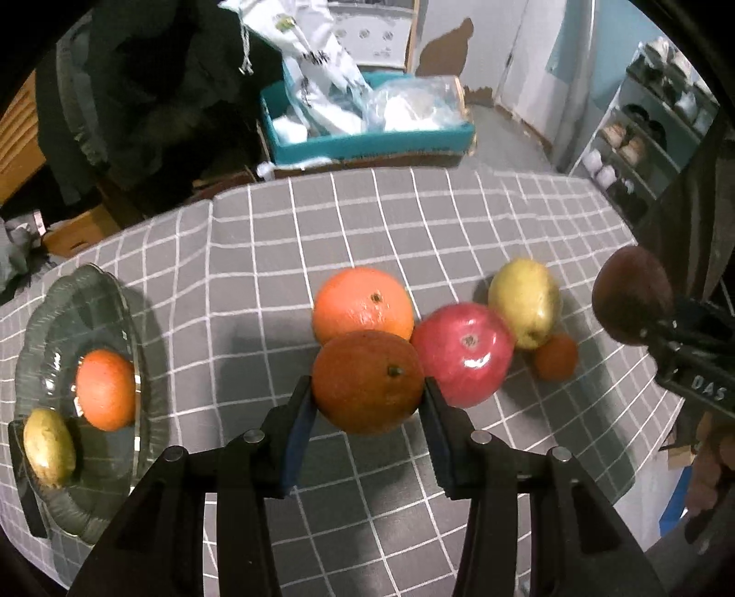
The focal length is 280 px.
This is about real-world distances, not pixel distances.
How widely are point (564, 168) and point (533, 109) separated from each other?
0.454 metres

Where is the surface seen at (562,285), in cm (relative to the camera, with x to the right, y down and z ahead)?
(22.4, -2.8, 26.4)

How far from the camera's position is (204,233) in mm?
214

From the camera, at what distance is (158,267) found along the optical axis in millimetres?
208

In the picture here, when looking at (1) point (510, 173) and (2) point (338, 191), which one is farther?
(1) point (510, 173)

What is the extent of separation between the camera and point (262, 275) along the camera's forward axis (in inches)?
8.39

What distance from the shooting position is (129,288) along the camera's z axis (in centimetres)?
20.0

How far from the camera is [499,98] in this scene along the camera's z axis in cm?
127.2

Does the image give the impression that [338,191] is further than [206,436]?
Yes

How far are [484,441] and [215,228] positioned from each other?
9.82 inches

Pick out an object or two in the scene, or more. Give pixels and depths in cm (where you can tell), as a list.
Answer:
- counter [275,238]: 23.2 cm
- plate [96,294]
- small orange [368,382]: 9.3 cm

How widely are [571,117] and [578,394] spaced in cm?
143.7

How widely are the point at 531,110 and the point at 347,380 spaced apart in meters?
1.882

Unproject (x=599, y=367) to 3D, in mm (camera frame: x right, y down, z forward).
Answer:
(252, 62, 220)

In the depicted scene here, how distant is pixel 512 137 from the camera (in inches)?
46.00

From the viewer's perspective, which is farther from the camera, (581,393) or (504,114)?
(504,114)

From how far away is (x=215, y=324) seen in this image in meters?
0.182

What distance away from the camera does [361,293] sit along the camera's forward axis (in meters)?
0.167
